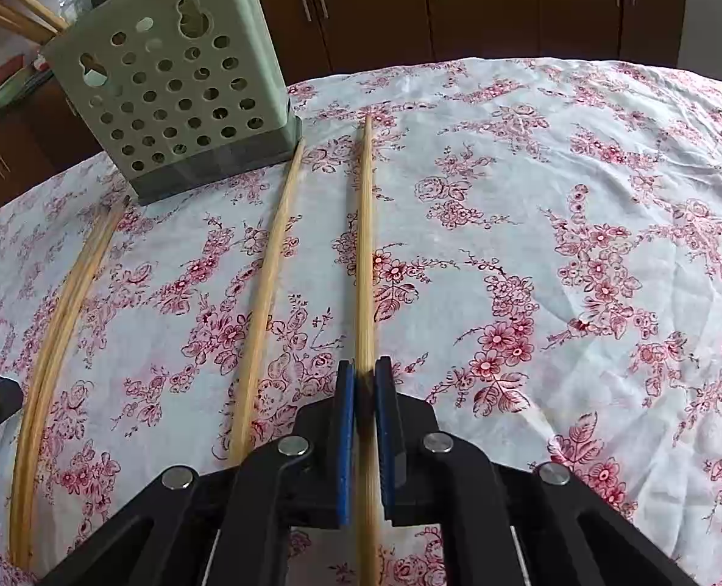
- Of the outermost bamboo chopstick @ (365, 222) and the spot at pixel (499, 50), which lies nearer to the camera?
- Going with the outermost bamboo chopstick @ (365, 222).
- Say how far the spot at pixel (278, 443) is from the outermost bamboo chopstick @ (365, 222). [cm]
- Looks like 11.7cm.
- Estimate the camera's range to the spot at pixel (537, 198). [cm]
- The camera is 16.8cm from the spot at pixel (537, 198).
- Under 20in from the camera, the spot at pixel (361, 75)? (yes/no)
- Yes.
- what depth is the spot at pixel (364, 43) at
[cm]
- Around 109.0cm.
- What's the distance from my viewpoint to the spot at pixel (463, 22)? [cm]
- 100.9cm, roughly.
